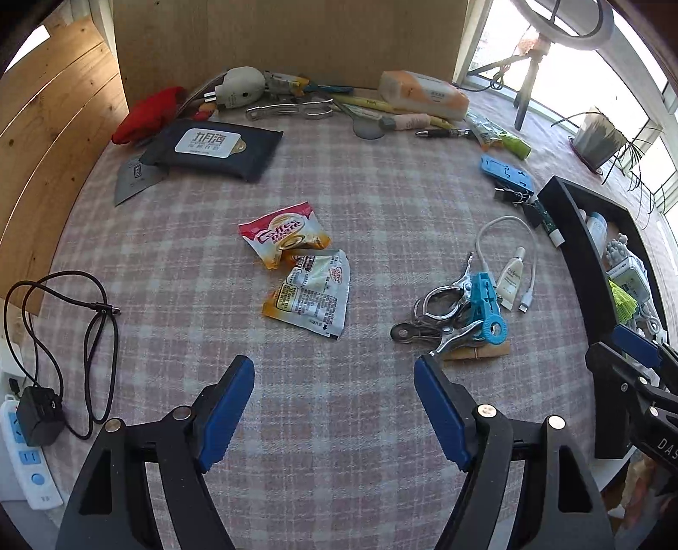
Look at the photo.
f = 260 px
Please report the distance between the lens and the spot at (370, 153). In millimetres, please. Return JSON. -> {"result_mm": 261}
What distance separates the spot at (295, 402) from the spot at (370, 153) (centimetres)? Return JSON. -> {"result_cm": 24.7}
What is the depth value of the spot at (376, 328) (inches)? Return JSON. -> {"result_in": 7.2}
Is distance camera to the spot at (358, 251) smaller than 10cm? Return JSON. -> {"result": false}
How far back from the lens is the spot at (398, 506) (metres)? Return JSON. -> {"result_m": 0.126}
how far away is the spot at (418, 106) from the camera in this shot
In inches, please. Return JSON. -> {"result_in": 11.3}
